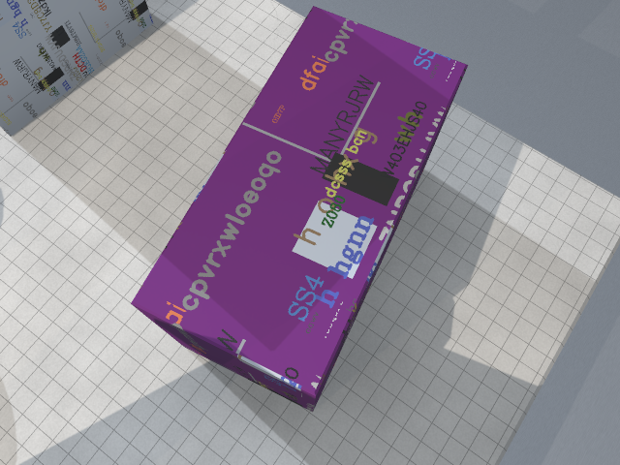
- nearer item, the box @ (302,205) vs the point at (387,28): box @ (302,205)
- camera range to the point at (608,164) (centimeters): 130
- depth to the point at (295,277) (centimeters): 16
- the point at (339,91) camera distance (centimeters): 19
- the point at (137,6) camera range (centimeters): 27
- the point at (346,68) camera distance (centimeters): 19
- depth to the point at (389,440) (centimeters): 22
